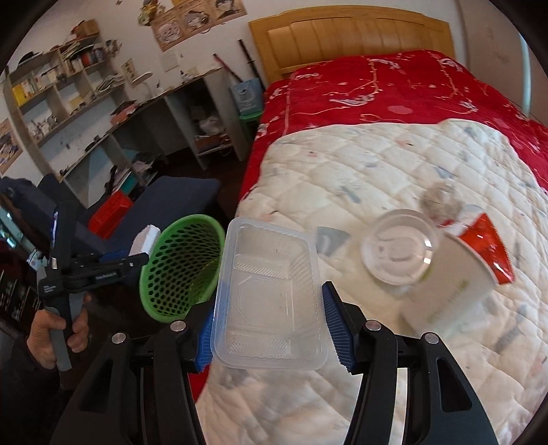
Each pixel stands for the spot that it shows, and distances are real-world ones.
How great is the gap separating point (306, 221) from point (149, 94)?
218.4 centimetres

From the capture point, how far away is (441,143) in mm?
332

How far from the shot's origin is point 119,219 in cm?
76.7

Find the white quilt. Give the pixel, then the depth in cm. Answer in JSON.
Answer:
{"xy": [360, 170], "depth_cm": 33.3}

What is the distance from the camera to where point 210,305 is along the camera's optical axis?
0.092m

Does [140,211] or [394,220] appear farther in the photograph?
[140,211]

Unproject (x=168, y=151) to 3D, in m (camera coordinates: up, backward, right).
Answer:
(0.932, -2.053, -1.194)

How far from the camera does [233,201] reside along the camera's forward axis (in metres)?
1.297

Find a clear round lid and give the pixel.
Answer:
[398,251]

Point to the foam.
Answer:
[145, 240]

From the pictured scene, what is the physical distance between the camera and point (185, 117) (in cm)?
138.9

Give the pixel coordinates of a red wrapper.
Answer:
(490, 245)

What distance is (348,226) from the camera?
26.2 cm

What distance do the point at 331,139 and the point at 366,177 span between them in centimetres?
15.7

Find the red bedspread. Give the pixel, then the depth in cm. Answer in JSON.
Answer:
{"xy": [377, 86], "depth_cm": 72.9}

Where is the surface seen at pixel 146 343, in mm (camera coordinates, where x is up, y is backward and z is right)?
(-45, -66, -52)

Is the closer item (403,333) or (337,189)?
(403,333)

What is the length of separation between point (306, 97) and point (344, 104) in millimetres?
189

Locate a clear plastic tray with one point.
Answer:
(271, 294)

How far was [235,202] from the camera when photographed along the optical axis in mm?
1280

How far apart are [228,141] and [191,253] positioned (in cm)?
118.5

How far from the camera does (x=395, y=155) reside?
0.344 m

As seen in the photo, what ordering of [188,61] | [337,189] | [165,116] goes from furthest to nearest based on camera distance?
[165,116] → [188,61] → [337,189]
